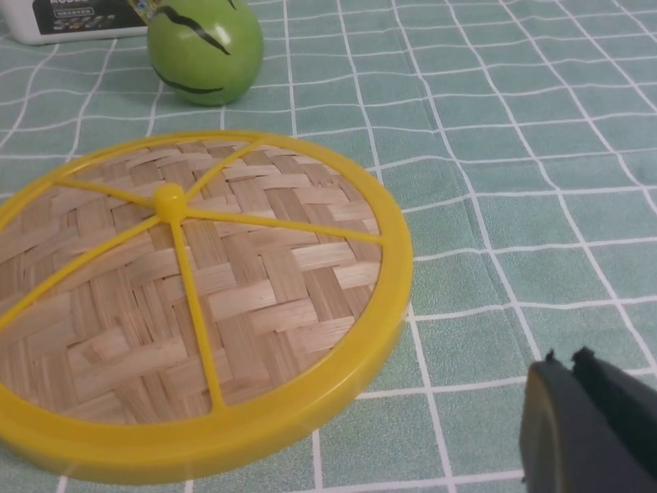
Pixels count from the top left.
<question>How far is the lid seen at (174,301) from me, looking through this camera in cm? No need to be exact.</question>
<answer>Approximately 26 centimetres.</answer>
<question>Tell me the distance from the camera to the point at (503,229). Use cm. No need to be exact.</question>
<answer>Approximately 33 centimetres.</answer>
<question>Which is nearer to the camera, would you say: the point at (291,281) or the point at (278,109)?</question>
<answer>The point at (291,281).</answer>
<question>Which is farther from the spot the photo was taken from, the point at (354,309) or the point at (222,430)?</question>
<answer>The point at (354,309).</answer>
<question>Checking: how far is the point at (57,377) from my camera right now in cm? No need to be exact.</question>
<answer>Approximately 24 centimetres.</answer>
